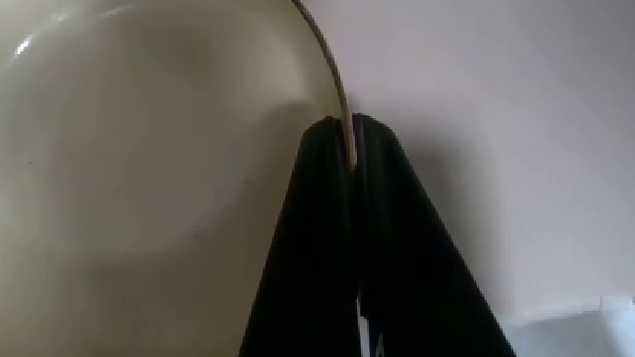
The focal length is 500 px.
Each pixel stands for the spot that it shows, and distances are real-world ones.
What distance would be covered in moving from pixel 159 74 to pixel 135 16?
2.0 centimetres

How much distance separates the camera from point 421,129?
0.479 ft

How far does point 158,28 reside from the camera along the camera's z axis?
0.499ft

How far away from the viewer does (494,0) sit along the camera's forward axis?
0.14 metres

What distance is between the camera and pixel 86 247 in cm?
15.9

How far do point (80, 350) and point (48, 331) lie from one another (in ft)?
0.04

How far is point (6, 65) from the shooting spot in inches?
6.32

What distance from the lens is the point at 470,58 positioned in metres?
0.14

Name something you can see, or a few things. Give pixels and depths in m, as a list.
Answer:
- plate [83, 161]: 0.159 m

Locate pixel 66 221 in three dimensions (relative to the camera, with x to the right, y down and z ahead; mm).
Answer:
(-80, 14, 160)

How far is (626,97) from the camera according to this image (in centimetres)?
13.6

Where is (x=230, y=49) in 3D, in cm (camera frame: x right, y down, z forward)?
(-2.6, -3.9, 14.7)

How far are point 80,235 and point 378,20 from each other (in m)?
0.12

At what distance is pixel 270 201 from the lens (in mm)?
148

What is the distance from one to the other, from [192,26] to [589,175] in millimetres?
123
